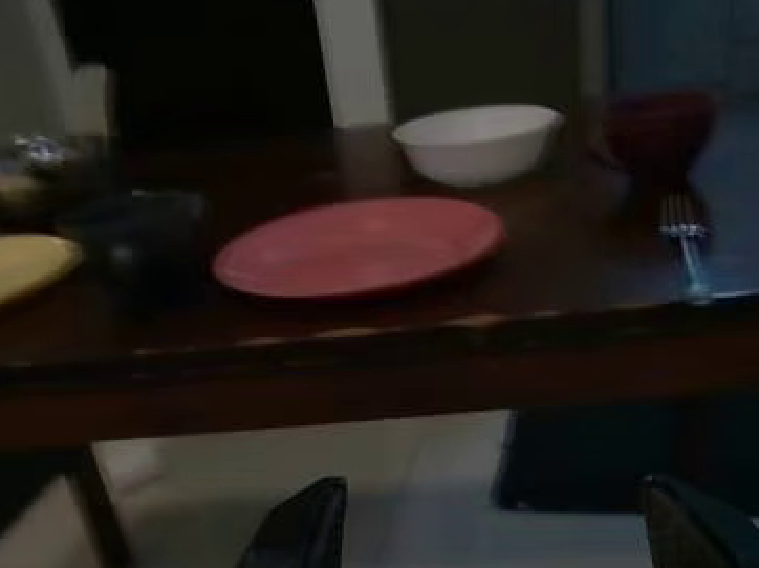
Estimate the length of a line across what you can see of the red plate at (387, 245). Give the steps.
Physical size ≈ 20.7 cm
Edges: (213, 265), (503, 232)
Apparent size = √((503 − 213)² + (265 − 232)²) = 292 px
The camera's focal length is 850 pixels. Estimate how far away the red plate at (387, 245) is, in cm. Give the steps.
Distance = focal length × physical size / apparent size = 850 × 20.7 / 292 = 60.3 cm
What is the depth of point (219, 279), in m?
0.606
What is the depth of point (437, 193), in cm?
75.6
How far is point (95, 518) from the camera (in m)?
1.336
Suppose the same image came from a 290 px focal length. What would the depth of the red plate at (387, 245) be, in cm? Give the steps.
Distance = focal length × physical size / apparent size = 290 × 20.7 / 292 = 20.6 cm
